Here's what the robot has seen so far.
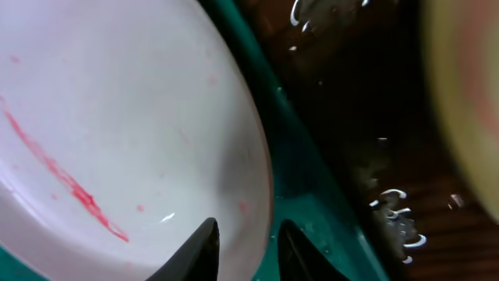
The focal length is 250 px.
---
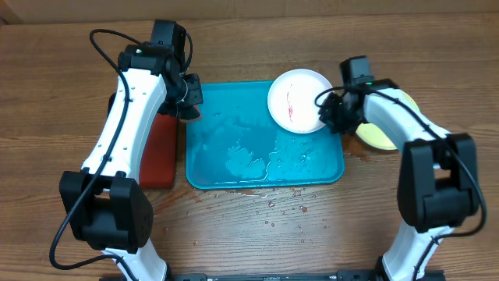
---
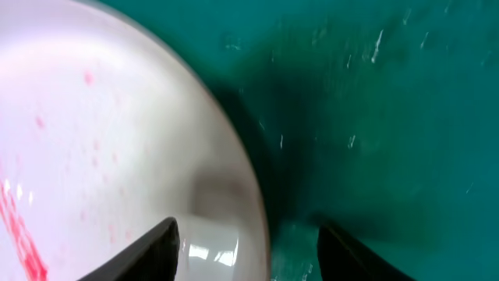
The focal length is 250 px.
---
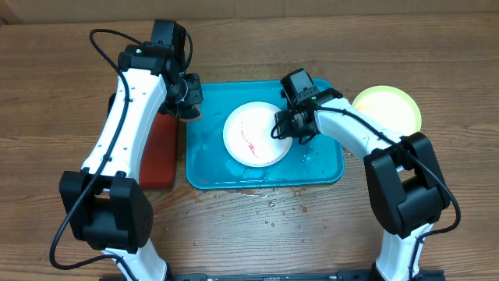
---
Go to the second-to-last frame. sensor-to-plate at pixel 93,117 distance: 108 millimeters
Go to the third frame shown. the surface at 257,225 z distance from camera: 104 millimeters
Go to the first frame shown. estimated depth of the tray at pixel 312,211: 107 millimeters
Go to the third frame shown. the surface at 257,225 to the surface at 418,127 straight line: 72 millimeters
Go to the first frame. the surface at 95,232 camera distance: 147 millimeters
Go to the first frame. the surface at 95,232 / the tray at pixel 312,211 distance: 125 millimeters
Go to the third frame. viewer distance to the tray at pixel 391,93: 93 millimeters
